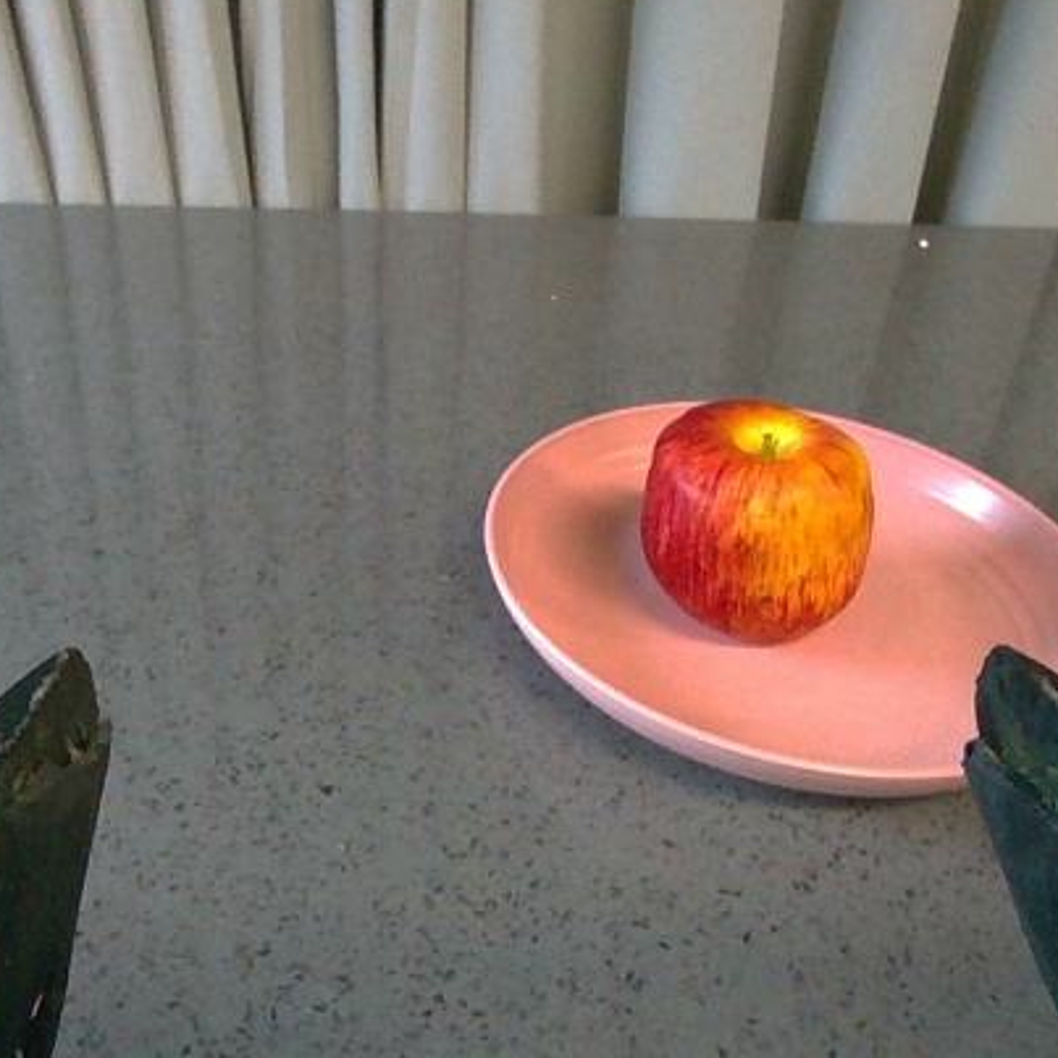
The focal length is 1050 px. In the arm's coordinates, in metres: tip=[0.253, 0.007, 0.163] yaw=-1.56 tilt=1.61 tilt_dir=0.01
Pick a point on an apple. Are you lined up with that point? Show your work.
Apple: pixel (757, 521)
Spot straight below the gripper: below the image
Gap right in the image ≈ 0.089 m
Gap up in the image ≈ 0.173 m
Image right, in the arm's axes = (cos(yaw), sin(yaw)) = (cos(-1.56), sin(-1.56)) = (0.011, -1.000)
Image up, in the arm's axes = (-sin(yaw), cos(yaw)) = (1.000, 0.011)
Move = gap right · image right + gap up · image up = 0.089 · (0.011, -1.000) + 0.173 · (1.000, 0.011) = (0.174, -0.087) m
Target = tip + move = (0.253, 0.007) + (0.174, -0.087) = (0.427, -0.080) m
Length of the move = √(0.174² + (-0.087)²) = 0.195 m
Lined up (within 0.02 m)? 0.195 ≥ 0.02, so no
